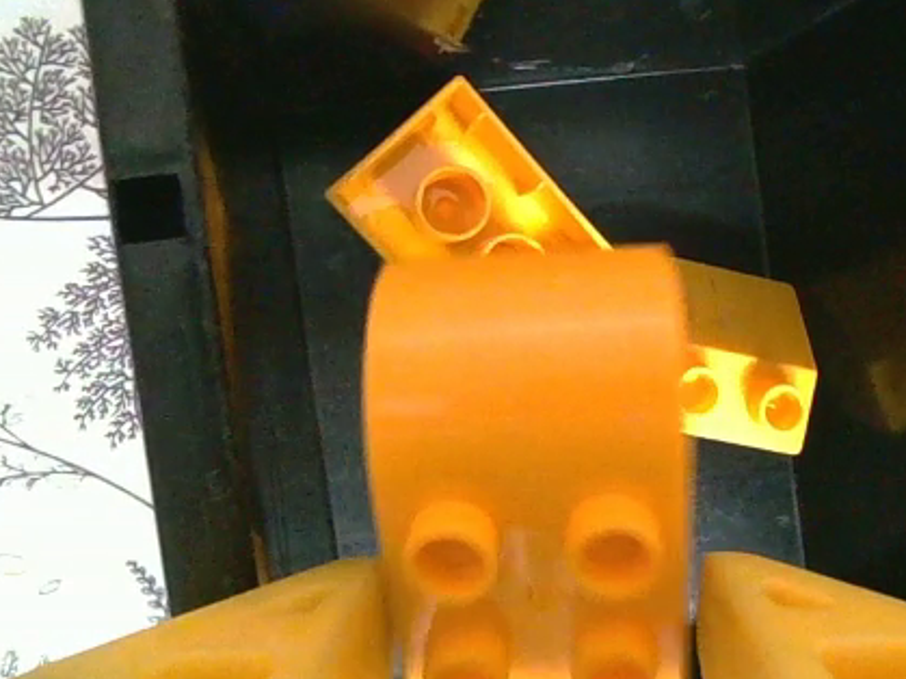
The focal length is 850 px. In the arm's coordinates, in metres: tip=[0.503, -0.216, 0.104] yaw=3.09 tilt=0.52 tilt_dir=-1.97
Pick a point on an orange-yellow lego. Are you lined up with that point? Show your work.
Orange-yellow lego: pixel (524, 478)
Going straight down, the gripper lands at: (546, 592)
Offset right in the image ≈ -0.005 m
Offset up in the image ≈ 0.016 m
Image right, in the arm's axes = (cos(yaw), sin(yaw)) = (cos(3.09), sin(3.09)) = (-0.999, 0.052)
Image up, in the arm's axes = (-sin(yaw), cos(yaw)) = (-0.052, -0.999)
Move = offset right * image right + offset up * image up = -0.005 * (-0.999, 0.052) + 0.016 * (-0.052, -0.999) = (0.004, -0.016) m
Goal = tip + move = (0.503, -0.216) + (0.004, -0.016) = (0.507, -0.232) m
Distance to move = sqrt(0.004^2 + (-0.016)^2) = 0.016 m
Lined up (within 0.02 m)? 0.016 < 0.02, so yes
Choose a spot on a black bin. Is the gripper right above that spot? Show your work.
Black bin: pixel (135, 89)
Going straight down, the gripper lands at: (546, 592)
Offset right in the image ≈ -0.044 m
Offset up in the image ≈ 0.055 m
Image right, in the arm's axes = (cos(yaw), sin(yaw)) = (cos(3.09), sin(3.09)) = (-0.999, 0.052)
Image up, in the arm's axes = (-sin(yaw), cos(yaw)) = (-0.052, -0.999)
Move = offset right * image right + offset up * image up = -0.044 * (-0.999, 0.052) + 0.055 * (-0.052, -0.999) = (0.041, -0.057) m
Goal = tip + move = (0.503, -0.216) + (0.041, -0.057) = (0.544, -0.273) m
Distance to move = sqrt(0.041^2 + (-0.057)^2) = 0.070 m
Lined up (within 0.02 m)? 0.070 >= 0.02, so no
